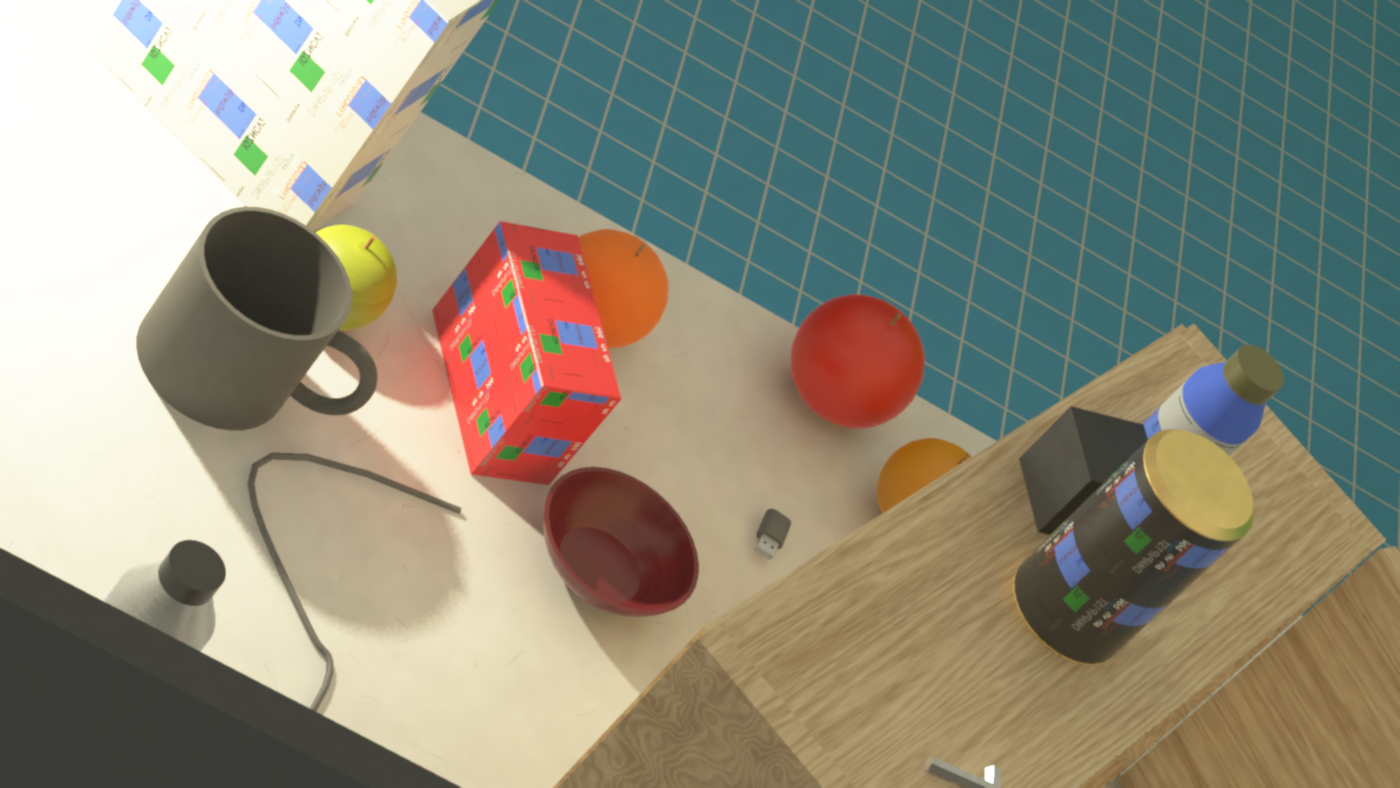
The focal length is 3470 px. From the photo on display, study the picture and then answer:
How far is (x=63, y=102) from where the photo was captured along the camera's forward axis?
199.9 centimetres

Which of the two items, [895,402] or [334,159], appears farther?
[895,402]

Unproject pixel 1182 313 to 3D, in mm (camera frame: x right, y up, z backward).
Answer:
(496, 83, -3567)

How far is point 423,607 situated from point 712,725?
1.038 feet

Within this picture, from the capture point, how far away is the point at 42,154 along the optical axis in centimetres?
196.5

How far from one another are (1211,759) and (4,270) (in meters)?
0.758

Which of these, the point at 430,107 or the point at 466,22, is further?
the point at 430,107

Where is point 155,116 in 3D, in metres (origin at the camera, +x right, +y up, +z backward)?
(-0.319, 0.162, -2.030)

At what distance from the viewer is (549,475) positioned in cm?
200.8

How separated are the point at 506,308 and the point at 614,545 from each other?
0.153 meters

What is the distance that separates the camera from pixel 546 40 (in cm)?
329.2

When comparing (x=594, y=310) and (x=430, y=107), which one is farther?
(x=430, y=107)

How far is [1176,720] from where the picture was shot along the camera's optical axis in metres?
2.065

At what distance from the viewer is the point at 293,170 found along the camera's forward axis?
6.544ft

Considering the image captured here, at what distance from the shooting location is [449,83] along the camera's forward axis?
317.9cm

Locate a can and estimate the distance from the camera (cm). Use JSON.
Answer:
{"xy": [1133, 546], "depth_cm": 169.3}

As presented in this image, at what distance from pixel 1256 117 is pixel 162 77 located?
208.2cm

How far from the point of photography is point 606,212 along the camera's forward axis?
3185mm
